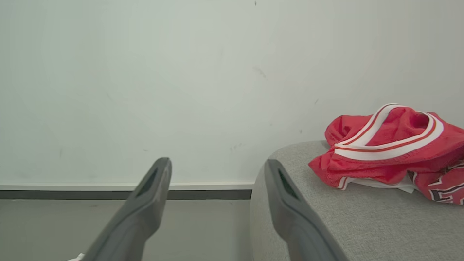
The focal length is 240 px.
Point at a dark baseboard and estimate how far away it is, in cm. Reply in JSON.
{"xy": [194, 195], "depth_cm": 83.7}
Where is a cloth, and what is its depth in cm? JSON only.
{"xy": [399, 149], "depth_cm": 26.1}
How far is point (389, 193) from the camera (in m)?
0.302
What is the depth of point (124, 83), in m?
0.658
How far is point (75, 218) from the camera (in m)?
0.776
